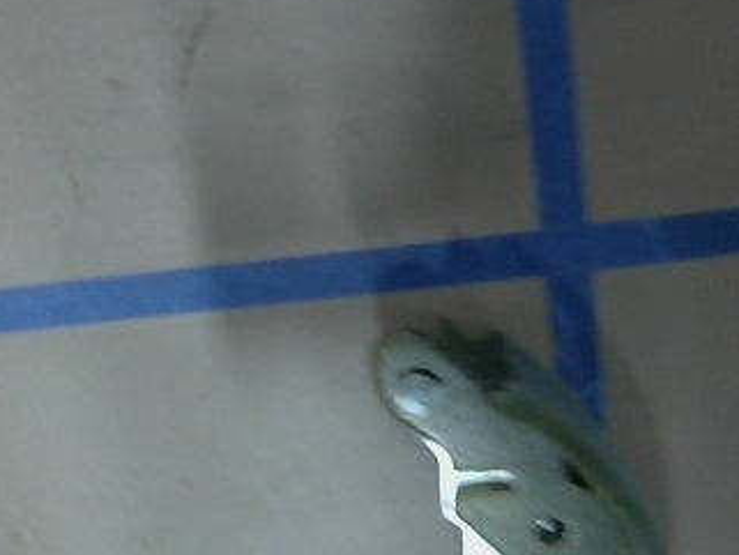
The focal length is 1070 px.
Operator: What depth would a depth sensor at the camera report for the point at x=348, y=88 in centimetres?
Robot: 21.4
Operator: Looking at this photo, what's the depth of the point at x=330, y=542 in centimetres?
Robot: 23.9
Operator: Estimate how far from the lens the point at x=270, y=183 is. (Unit: centimetres)
Robot: 21.9
Operator: More than 9.4 centimetres between the camera and the point at x=691, y=309?
Robot: yes
Operator: Between the point at x=270, y=183 and the point at x=691, y=309, what's the distance in centimetres?
Robot: 9.1
Operator: The point at x=551, y=346 is how far from the camera in centimetres?
Robot: 22.7
